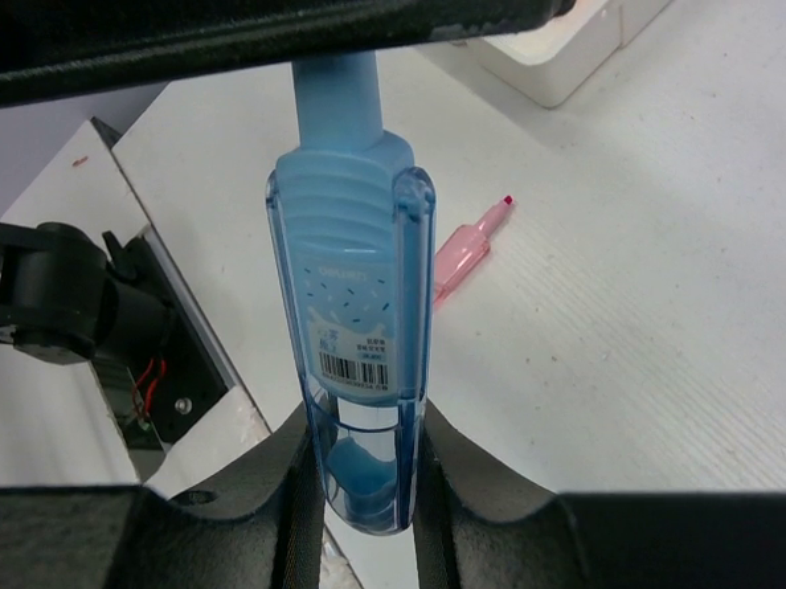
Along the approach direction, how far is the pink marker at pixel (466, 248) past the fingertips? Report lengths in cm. 18.1 cm
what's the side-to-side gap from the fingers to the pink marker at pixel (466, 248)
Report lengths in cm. right by 6.3 cm
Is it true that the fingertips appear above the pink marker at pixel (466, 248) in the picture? no
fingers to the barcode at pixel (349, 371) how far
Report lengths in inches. 2.2 in
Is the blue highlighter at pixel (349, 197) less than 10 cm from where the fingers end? yes
